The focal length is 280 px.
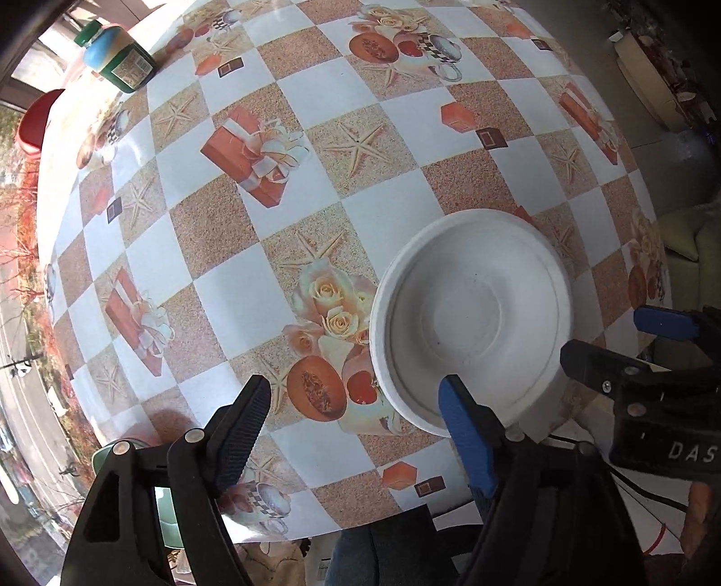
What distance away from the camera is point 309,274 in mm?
182

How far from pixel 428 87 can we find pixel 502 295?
0.570ft

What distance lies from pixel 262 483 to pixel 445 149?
12.09 inches

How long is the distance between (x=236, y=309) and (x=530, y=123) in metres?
0.29

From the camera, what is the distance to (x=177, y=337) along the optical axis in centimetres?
18.2

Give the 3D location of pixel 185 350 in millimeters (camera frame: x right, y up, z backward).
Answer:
(-136, -44, -182)

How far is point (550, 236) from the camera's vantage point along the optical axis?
0.602 feet

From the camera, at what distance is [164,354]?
18.2cm

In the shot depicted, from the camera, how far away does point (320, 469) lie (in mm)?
187

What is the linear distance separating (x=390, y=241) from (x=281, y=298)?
0.08 metres

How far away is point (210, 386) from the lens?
18.3cm

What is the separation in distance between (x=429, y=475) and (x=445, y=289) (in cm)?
15.2

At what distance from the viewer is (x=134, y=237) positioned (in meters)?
0.18

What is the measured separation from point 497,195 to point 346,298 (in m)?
0.14

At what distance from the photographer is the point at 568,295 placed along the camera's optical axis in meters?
0.14

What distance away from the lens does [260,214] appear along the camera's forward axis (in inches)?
7.06

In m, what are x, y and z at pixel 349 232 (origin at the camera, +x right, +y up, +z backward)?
(-0.007, 0.040, -0.181)

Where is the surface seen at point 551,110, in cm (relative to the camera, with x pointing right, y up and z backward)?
(18.5, 17.9, -17.7)
